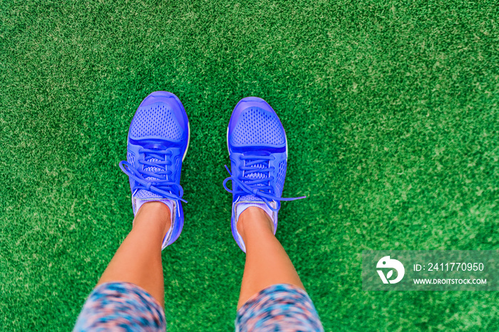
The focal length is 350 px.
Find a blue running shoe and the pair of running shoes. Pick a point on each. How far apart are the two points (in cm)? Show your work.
Blue running shoe: at (158, 155), depth ≈ 58.0 cm
Pair of running shoes: at (172, 145), depth ≈ 58.1 cm
Gap in the image plane ≈ 2.9 cm
Depth gap = 58.1 − 58.0 = 0.1 cm
Total distance = √(gap in the image plane² + depth gap²) = √(2.9² + 0.1²) = 2.9 cm
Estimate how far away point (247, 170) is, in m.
0.582
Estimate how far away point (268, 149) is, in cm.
57.9
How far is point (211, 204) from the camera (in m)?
0.592
